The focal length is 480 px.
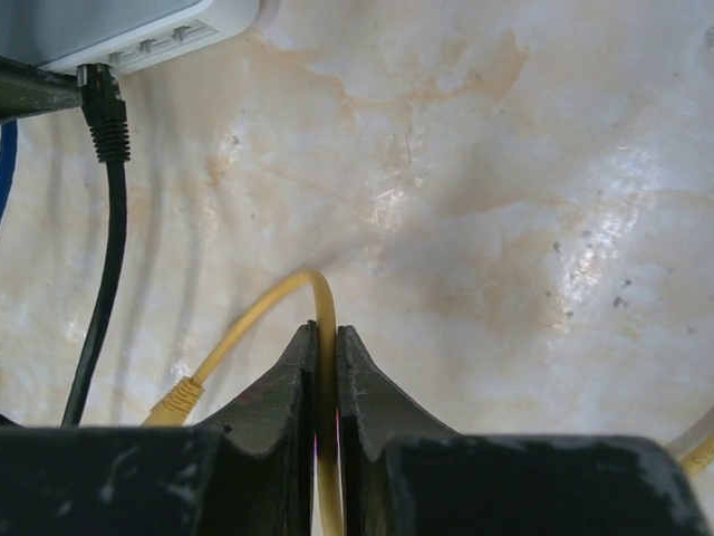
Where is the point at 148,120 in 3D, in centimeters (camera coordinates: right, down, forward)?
(-8.8, -6.2, 19.9)

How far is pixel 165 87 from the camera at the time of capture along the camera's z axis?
7.57 inches

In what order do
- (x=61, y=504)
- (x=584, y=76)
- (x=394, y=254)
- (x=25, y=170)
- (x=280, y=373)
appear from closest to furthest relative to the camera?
1. (x=61, y=504)
2. (x=280, y=373)
3. (x=584, y=76)
4. (x=394, y=254)
5. (x=25, y=170)

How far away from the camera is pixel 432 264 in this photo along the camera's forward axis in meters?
0.183

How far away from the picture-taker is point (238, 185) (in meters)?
0.197

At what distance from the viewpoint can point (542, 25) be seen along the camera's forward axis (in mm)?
149

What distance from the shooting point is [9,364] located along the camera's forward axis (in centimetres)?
28.0

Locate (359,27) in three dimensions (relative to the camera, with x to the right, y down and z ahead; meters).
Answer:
(0.001, -0.082, 0.164)

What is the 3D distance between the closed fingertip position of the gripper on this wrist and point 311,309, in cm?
5.7

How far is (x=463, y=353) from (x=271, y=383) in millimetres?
113

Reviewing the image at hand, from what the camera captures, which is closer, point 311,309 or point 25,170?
point 311,309

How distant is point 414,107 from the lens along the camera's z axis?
16.7cm

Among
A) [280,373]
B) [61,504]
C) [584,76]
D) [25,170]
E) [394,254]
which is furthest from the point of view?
[25,170]

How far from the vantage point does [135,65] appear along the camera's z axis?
0.574ft

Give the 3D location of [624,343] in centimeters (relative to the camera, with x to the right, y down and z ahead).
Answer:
(9.4, 2.7, 17.2)

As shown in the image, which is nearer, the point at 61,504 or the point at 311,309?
the point at 61,504

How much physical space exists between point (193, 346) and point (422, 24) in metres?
0.172

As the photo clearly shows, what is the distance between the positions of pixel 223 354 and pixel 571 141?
0.170 meters

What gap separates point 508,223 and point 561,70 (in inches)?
2.00

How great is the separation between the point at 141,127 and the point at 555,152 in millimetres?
164

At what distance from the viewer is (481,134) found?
0.164m

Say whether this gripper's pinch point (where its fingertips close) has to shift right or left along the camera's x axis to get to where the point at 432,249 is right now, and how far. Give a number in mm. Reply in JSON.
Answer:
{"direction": "right", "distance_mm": 37}

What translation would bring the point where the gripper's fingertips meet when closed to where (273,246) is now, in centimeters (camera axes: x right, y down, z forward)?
(-2.6, -3.0, 5.2)

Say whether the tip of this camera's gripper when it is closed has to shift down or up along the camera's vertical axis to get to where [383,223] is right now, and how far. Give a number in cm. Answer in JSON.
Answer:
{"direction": "up", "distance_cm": 3.8}

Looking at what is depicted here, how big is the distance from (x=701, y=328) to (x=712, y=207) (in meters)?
0.041

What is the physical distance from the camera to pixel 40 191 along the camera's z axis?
229 millimetres

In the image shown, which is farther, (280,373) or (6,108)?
(6,108)
